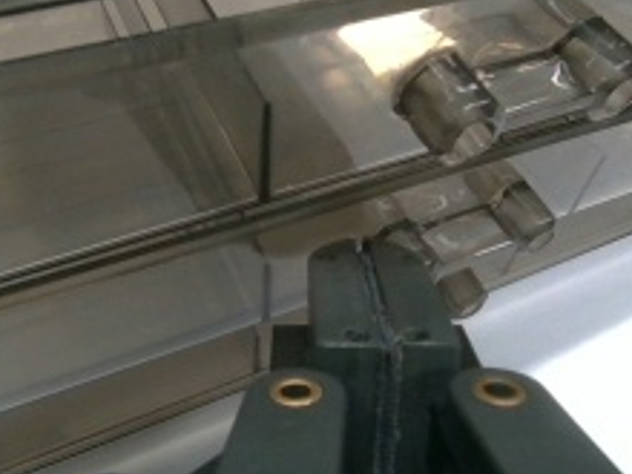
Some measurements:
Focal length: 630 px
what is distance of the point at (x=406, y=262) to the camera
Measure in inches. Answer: 3.7in
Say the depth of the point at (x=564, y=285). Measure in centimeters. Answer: 17.6cm
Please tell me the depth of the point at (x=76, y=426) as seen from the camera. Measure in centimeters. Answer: 12.8cm
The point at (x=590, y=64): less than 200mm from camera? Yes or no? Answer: yes
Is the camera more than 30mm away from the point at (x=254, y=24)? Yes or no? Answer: yes
